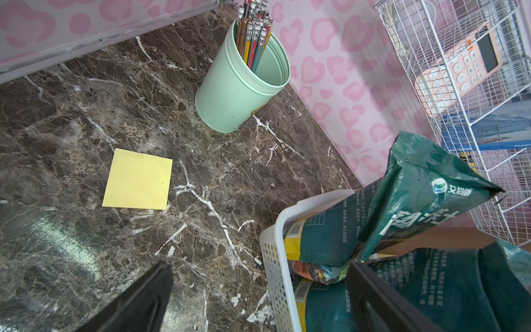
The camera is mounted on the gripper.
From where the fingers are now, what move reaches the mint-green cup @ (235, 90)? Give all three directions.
Left 3.6 centimeters; up 5.6 centimeters; forward 23.5 centimeters.
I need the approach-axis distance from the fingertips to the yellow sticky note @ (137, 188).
16.6 centimeters.
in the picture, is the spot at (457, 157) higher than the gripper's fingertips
Yes.
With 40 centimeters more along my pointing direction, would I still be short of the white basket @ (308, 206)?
No.
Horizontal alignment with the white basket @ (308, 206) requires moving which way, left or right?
Right.
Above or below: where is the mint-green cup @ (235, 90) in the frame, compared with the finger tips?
Above.
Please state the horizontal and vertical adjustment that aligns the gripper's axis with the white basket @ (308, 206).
Right 8.5 centimeters; down 11.4 centimeters.
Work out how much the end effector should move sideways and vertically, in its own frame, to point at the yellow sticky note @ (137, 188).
Left 17.8 centimeters; down 6.2 centimeters.
